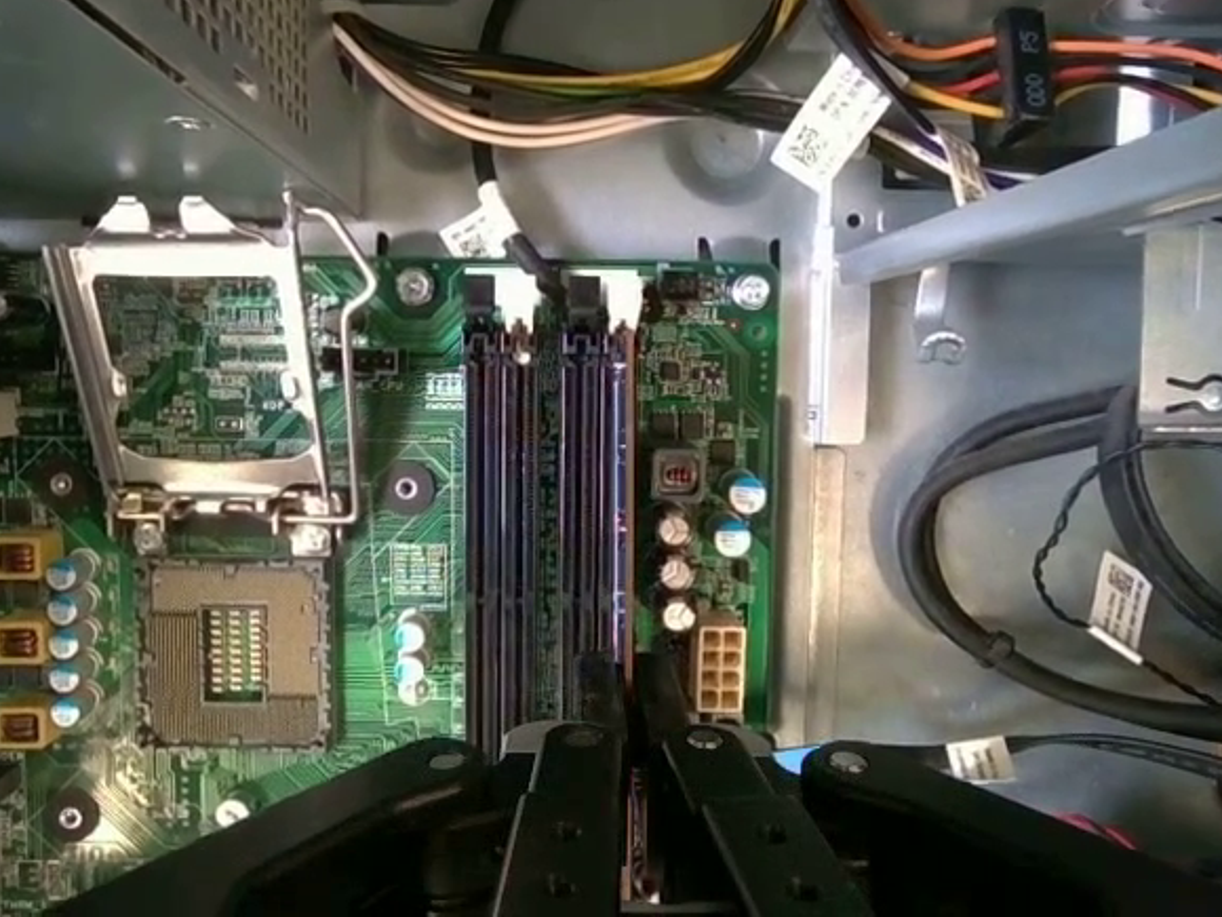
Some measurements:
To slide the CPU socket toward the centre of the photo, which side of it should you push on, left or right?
Left.
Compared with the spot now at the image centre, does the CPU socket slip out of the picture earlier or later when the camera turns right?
Earlier.
